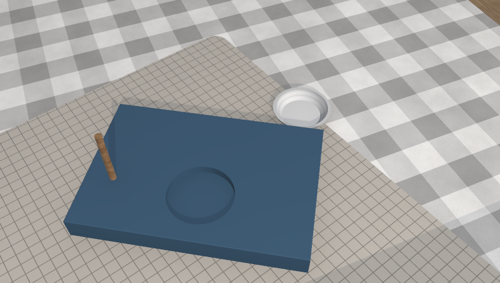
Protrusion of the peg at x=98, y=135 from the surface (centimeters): 4.8
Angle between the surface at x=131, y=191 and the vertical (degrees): 90
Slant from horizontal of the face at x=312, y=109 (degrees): 0
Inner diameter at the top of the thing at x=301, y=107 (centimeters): 4.6
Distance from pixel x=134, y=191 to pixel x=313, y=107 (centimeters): 17.8
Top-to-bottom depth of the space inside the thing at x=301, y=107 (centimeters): 0.8
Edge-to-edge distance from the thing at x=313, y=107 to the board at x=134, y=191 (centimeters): 0.4
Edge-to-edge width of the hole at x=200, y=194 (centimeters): 5.1
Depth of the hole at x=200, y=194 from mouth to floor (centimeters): 0.7
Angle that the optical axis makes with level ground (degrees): 50
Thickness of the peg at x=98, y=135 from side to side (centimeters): 0.5
